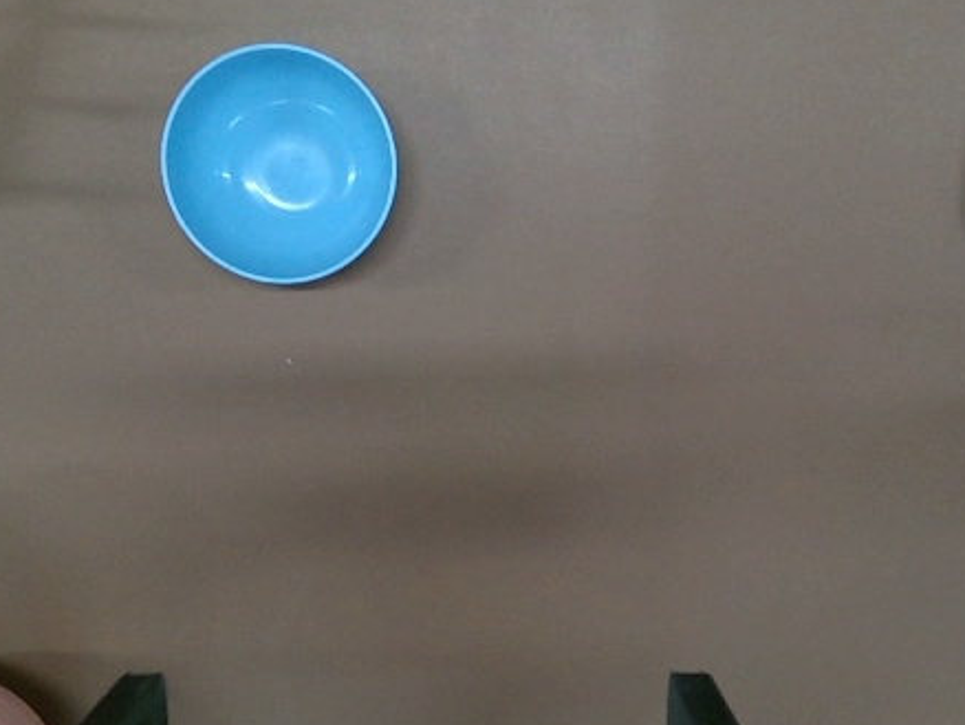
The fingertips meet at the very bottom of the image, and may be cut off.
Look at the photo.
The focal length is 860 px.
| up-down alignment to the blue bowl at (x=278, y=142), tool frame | up: 171 mm |
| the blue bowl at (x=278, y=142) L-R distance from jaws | left: 110 mm |
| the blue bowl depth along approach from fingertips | 374 mm |
